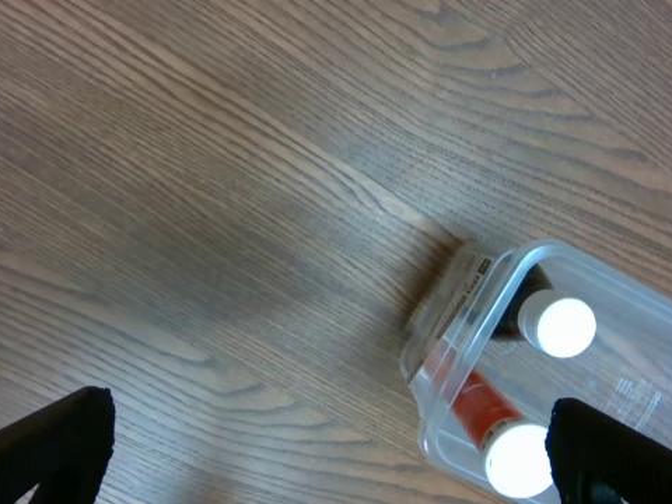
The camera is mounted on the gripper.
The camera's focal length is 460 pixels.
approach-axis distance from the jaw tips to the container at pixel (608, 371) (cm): 20.4
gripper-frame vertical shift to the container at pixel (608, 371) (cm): down: 16.5
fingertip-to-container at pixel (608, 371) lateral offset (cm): right: 21.7
